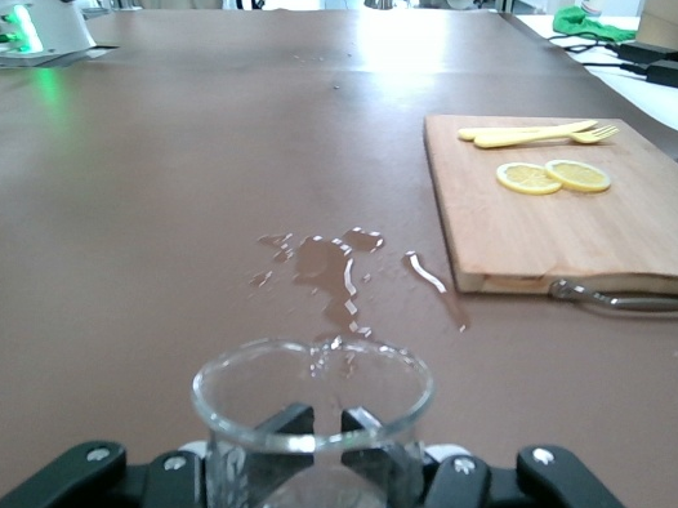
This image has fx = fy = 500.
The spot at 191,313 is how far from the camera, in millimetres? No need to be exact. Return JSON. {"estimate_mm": 325}
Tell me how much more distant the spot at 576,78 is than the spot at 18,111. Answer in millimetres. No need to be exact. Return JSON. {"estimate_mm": 110}
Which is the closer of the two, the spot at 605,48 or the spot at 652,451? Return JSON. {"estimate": "spot at 652,451"}
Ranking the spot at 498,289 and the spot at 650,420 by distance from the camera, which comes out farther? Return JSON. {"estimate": "spot at 498,289"}
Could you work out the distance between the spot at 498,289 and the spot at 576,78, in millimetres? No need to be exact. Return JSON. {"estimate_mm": 642}
